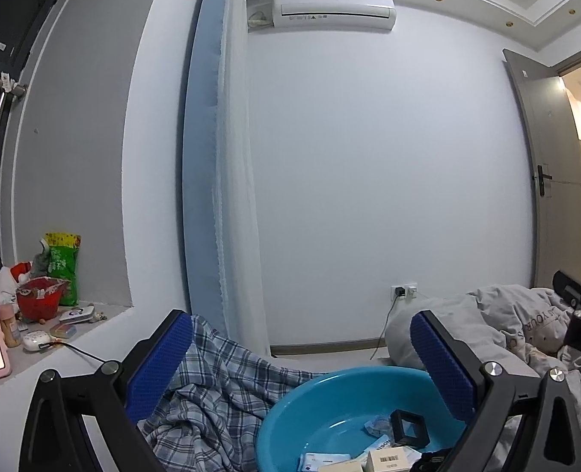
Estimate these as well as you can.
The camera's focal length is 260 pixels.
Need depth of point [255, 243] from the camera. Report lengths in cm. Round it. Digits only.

112

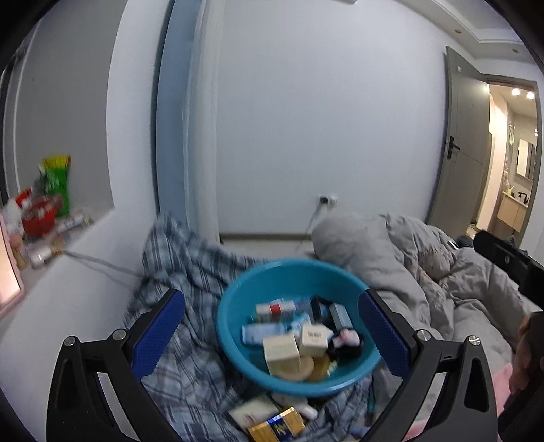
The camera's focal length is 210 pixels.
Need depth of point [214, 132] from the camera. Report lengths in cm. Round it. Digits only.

93

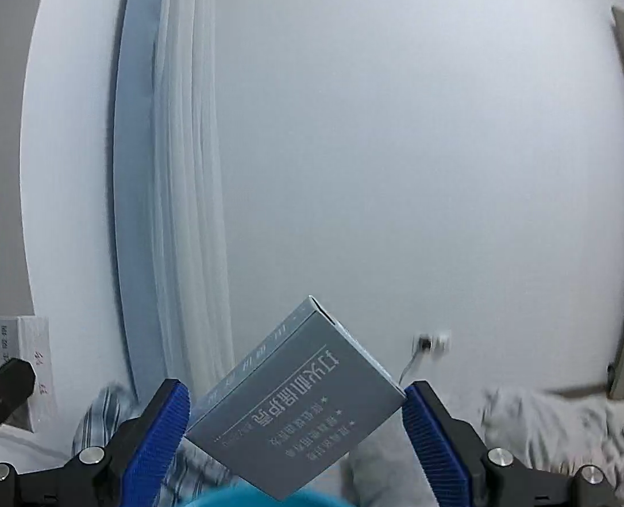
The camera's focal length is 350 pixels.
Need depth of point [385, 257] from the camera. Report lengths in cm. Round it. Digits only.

141

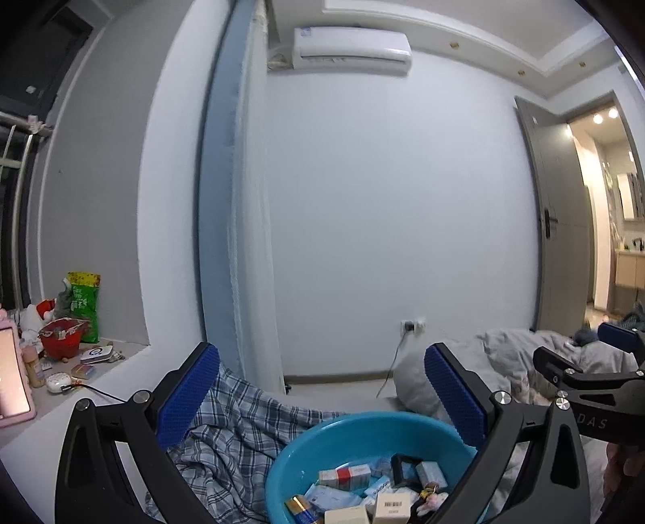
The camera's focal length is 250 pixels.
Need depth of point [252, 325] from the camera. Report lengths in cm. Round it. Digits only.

87

